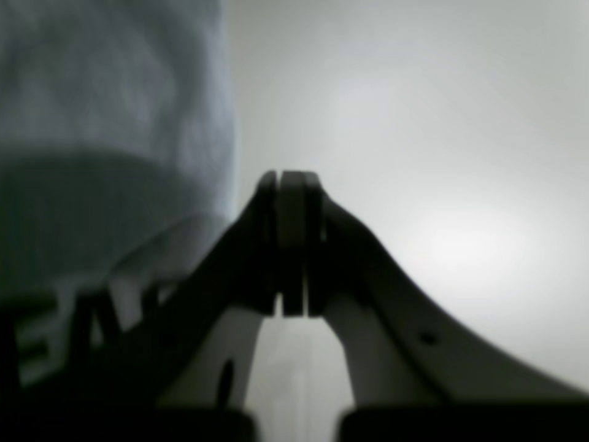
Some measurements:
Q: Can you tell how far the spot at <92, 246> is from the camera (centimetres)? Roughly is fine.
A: 13cm
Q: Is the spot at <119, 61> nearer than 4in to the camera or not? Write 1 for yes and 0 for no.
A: 0
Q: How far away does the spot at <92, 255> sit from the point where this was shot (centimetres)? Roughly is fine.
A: 13cm
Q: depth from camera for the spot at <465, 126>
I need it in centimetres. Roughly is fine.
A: 21cm
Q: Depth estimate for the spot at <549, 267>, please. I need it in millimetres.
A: 248mm
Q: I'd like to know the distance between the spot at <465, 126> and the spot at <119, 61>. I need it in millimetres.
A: 197mm
